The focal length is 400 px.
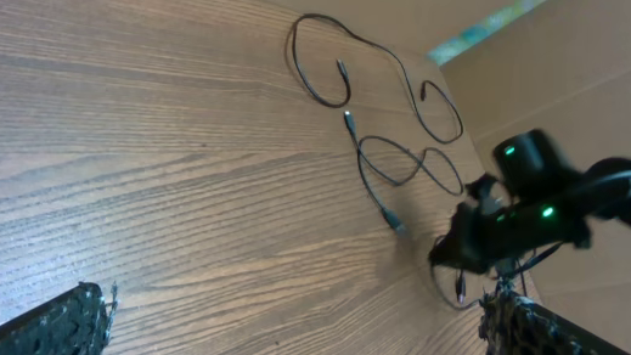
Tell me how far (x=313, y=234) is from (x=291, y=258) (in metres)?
0.05

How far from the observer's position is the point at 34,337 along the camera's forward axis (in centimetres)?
7.0

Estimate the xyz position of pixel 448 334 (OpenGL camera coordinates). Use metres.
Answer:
(0.197, -0.235, -0.602)

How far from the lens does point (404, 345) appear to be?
52.5cm

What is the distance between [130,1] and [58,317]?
439 millimetres

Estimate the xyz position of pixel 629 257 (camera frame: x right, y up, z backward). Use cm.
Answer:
(60.4, -15.3, -78.1)

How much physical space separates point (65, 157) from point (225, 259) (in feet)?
0.56

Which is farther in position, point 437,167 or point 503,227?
point 437,167

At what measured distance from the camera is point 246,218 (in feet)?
1.39

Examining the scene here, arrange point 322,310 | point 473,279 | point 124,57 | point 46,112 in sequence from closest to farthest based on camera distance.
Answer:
1. point 46,112
2. point 124,57
3. point 322,310
4. point 473,279

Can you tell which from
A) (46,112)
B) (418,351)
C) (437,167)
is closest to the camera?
(46,112)

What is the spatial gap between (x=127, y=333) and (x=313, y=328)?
197mm

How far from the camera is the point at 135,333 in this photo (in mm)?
309

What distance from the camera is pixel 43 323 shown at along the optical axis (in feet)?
0.24

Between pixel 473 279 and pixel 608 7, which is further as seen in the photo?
pixel 608 7

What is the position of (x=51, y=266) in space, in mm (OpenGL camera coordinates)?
(-195, -66, -285)

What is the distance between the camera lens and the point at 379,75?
2.516 feet

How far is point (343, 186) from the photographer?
0.56 meters

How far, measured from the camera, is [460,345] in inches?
24.17

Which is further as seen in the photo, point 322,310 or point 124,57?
point 322,310

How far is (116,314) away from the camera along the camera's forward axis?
0.30 metres

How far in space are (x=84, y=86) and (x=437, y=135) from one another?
684mm

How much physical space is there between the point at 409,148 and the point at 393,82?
0.15 metres
